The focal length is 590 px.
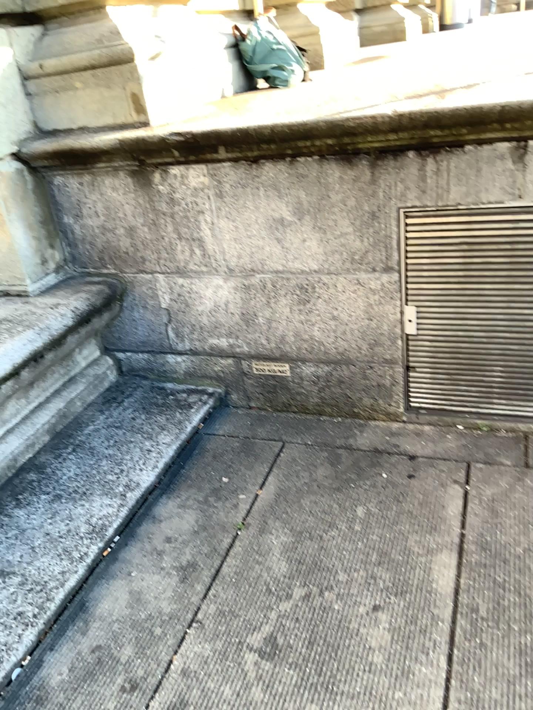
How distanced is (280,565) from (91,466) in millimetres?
912

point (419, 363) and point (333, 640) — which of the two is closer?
point (333, 640)

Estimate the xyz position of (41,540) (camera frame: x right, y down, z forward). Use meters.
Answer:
(-0.78, 0.67, 2.04)

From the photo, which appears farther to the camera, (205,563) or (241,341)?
(241,341)

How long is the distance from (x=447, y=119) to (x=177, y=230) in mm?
1156

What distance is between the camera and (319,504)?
218 centimetres

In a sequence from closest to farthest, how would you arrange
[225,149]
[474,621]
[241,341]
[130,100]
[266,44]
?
1. [474,621]
2. [225,149]
3. [130,100]
4. [241,341]
5. [266,44]

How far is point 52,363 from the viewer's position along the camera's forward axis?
7.62 ft

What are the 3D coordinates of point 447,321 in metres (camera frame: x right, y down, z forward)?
(0.69, -0.10, 2.24)

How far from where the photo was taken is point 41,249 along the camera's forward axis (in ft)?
8.34

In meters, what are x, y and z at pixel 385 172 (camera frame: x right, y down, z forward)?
(0.42, -0.61, 2.05)

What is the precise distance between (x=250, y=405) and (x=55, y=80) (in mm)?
1635

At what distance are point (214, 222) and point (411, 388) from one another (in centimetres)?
107

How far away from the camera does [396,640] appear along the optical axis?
1641 mm

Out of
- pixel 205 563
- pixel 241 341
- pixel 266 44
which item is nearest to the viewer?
pixel 205 563

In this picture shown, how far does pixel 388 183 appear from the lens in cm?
207

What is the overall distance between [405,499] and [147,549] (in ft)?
3.11

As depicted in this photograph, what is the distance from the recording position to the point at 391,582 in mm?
1820

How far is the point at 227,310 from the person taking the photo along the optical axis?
2602 mm

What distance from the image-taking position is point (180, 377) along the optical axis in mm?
2867

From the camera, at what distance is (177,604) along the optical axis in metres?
1.86

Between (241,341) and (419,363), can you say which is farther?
(241,341)

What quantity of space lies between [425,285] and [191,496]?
1216 millimetres
